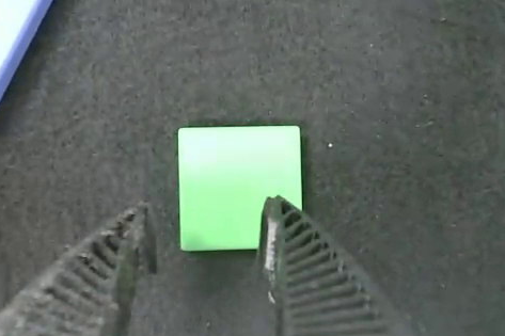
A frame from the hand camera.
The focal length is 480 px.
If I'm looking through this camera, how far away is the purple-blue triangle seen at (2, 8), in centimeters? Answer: 14.1 centimeters
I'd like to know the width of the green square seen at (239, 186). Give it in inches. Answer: 1.4 inches
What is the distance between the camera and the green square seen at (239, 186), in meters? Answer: 0.140 meters
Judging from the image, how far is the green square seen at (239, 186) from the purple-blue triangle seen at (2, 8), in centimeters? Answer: 8.6 centimeters
